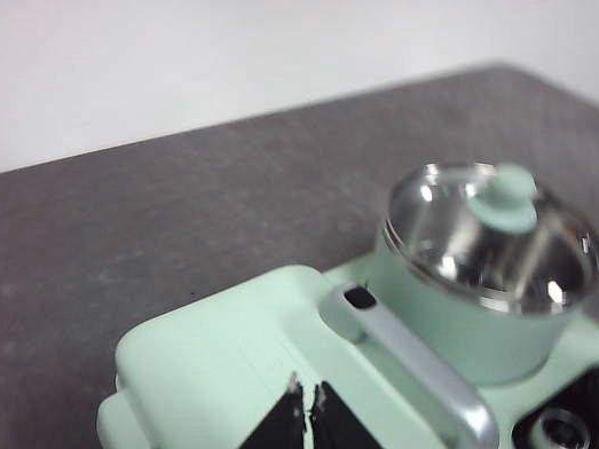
Question: How far am I from the curved chrome handle at x=351, y=309, measured at the fingertips, in mm?
Answer: 212 millimeters

Question: How far away along the pointing direction is the lid knob from the gripper fingertips, in mm?
Answer: 250 millimeters

Question: which way to nudge the arm for the lid knob, left or right
Answer: right

